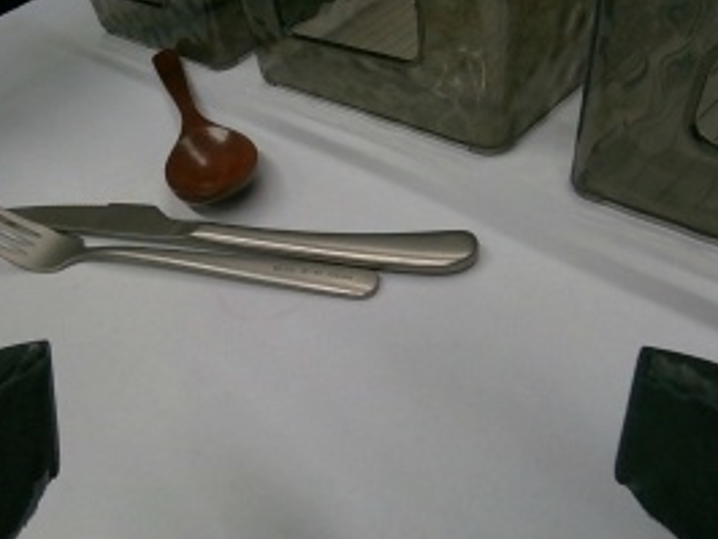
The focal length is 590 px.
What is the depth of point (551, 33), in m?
0.214
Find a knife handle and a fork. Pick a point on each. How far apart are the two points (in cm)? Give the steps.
Knife handle: pixel (426, 253), depth ≈ 20.1 cm
Fork: pixel (25, 242), depth ≈ 26.7 cm
Gap across the image ≈ 16.5 cm
Depth gap = 26.7 - 20.1 = 6.6 cm
Straight-line distance = sqrt(gap across the image^2 + depth gap^2) = sqrt(16.5^2 + 6.6^2) = 17.8 cm
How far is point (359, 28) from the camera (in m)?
0.330
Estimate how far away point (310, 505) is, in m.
0.158
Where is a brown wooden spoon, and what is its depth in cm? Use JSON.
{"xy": [209, 166], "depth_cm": 24.5}
